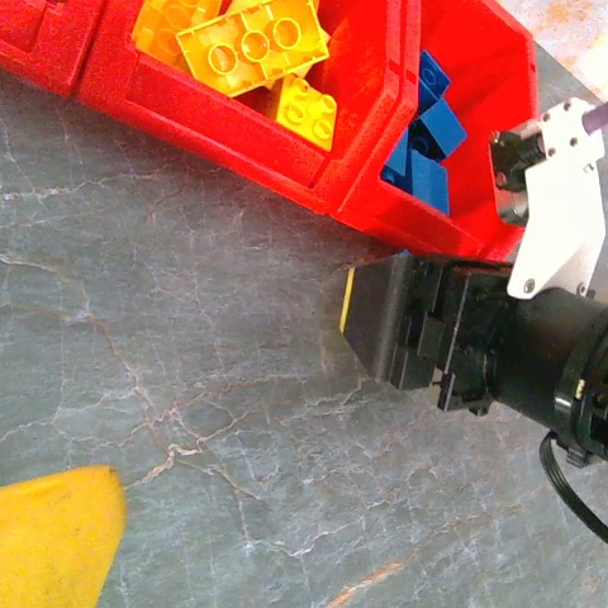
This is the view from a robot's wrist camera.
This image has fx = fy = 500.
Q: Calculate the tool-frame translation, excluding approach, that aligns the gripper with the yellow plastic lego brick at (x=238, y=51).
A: The gripper should go 57 millimeters left and 78 millimeters up.
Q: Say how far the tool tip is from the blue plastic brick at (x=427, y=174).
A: About 245 millimeters straight-line.
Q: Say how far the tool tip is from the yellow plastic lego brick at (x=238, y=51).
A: About 205 millimeters straight-line.
